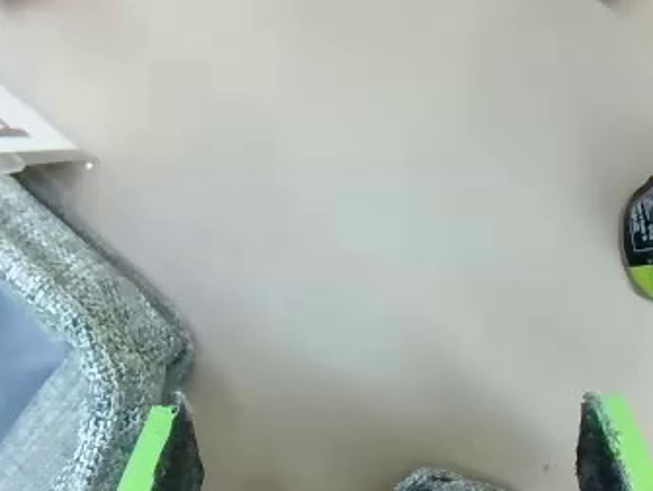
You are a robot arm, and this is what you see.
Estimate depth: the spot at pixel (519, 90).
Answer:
271mm
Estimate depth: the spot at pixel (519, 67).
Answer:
272mm
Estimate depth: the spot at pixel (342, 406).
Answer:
254mm
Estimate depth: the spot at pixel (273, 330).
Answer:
254mm
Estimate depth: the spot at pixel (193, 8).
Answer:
263mm
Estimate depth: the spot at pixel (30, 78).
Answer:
255mm
